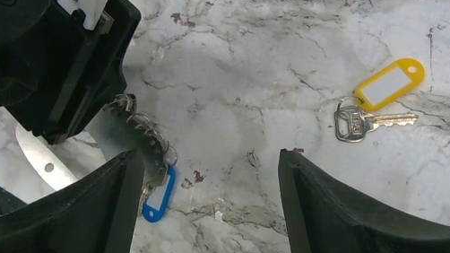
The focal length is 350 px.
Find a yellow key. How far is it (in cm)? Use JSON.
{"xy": [403, 74], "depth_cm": 23.6}
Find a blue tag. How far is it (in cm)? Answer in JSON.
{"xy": [152, 214], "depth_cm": 28.4}
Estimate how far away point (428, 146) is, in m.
0.229
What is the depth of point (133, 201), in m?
0.135
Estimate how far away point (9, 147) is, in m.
0.343
